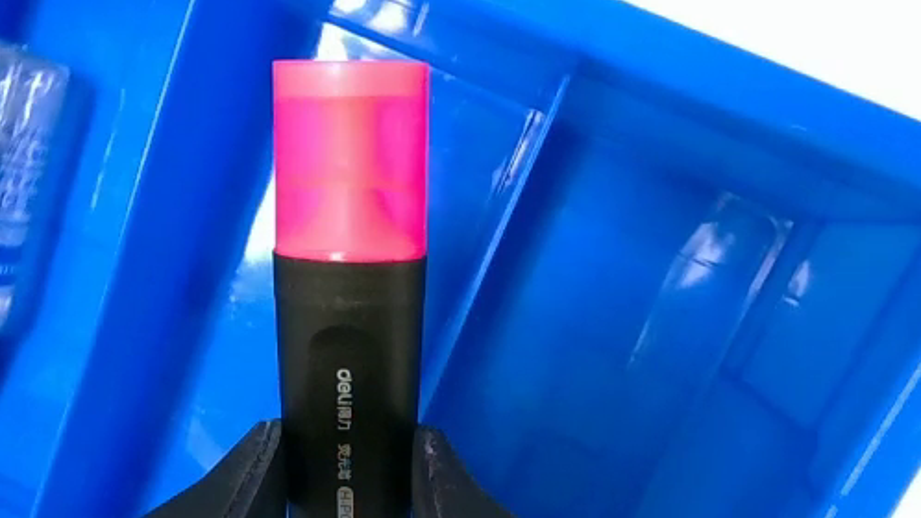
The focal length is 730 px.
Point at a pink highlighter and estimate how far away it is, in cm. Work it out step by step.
Location: (346, 282)
Edge pixels: (278, 332), (420, 332)
Size in the image = 420 − 278 = 142 px
Real size ≈ 2.5 cm
Depth = focal length × real size / size in the image = 730 × 2.5 / 142 = 12.9 cm
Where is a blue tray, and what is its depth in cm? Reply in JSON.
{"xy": [688, 339], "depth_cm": 21.9}
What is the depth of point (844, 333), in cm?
16.4
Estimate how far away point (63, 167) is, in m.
0.226
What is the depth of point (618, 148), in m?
0.208
